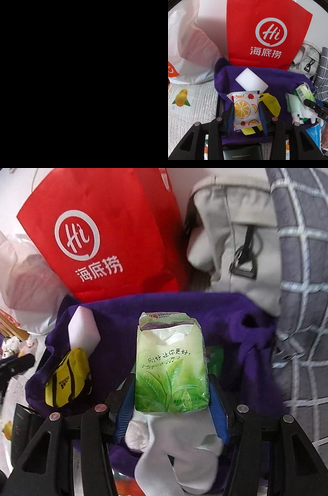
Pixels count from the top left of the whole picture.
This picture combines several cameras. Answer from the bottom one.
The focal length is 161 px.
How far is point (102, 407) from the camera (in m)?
0.075
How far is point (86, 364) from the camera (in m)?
0.183
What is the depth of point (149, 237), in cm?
16.0
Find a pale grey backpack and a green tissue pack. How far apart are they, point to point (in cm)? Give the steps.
Pale grey backpack: at (236, 237), depth ≈ 14.4 cm
Green tissue pack: at (171, 367), depth ≈ 10.8 cm
Gap in the image plane ≈ 15.0 cm
Depth gap = 14.4 - 10.8 = 3.6 cm
Distance = √(gap in the image plane² + depth gap²) = √(15.0² + 3.6²) = 15.4 cm
